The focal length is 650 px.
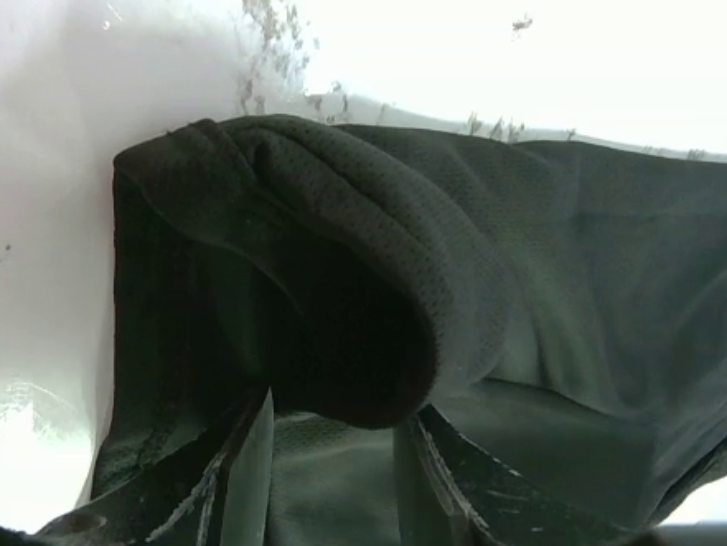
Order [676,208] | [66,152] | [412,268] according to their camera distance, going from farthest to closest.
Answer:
[676,208] > [412,268] > [66,152]

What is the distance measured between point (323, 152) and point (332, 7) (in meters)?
0.02

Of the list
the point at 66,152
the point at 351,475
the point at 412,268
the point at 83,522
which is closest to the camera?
the point at 83,522

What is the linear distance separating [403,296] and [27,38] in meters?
0.07

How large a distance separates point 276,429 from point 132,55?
3.89 inches

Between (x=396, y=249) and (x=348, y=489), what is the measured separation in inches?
4.55

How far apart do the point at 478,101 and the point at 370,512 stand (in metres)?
0.14

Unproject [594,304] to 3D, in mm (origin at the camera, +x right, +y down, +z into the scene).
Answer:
(82, 11, 233)

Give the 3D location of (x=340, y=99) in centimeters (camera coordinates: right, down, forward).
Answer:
(-0.4, -3.1, 12.0)

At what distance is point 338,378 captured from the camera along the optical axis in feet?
0.47

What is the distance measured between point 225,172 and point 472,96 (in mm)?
62

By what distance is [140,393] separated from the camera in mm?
127

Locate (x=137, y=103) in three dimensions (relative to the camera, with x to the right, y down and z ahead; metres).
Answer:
(-0.034, -0.026, 0.098)

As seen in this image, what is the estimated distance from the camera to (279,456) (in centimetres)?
17.1

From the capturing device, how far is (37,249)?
0.10 m

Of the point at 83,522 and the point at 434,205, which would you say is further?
the point at 434,205

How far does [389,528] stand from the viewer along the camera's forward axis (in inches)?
9.07

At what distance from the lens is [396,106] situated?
0.424 ft

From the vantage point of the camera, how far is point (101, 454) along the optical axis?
0.13 metres

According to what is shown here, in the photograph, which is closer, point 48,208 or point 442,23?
point 48,208

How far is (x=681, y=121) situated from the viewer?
0.20m

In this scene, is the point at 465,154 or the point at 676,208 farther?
the point at 676,208

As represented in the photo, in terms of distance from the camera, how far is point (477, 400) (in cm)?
22.1
